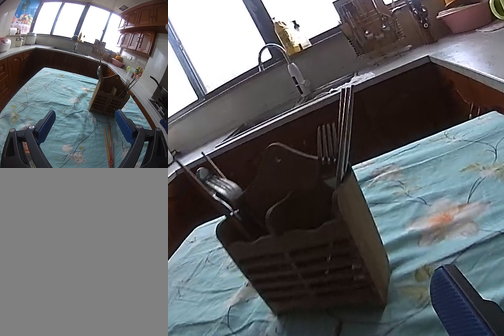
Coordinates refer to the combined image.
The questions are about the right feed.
Q1. So how far away from us is the fork at (327, 142) in this picture? (in inches) Tell me briefly.
A1. Roughly 12.7 inches from the viewpoint.

Q2. So how far away from us is the utensil holder at (315, 264) in this picture? (in inches) Tell me briefly.
A2. Roughly 12.1 inches from the viewpoint.

Q3. So how far away from us is the spoon at (218, 186) in this picture? (in inches) Tell me briefly.
A3. Roughly 14.1 inches from the viewpoint.

Q4. So how far away from us is the spot at pixel (422, 111) in this picture? (in inches) Tell me briefly.
A4. Roughly 55.2 inches from the viewpoint.

Q5. So how far away from us is the spot at pixel (434, 232) in this picture? (in inches) Tell me briefly.
A5. Roughly 15.1 inches from the viewpoint.

Q6. So how far away from us is the spot at pixel (169, 245) in this picture? (in inches) Tell me briefly.
A6. Roughly 54.5 inches from the viewpoint.

